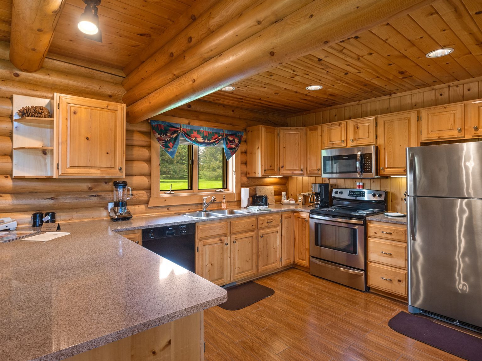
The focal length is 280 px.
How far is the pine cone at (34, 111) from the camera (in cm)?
249.2
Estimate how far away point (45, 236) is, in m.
2.191
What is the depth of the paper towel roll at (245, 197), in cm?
432.4
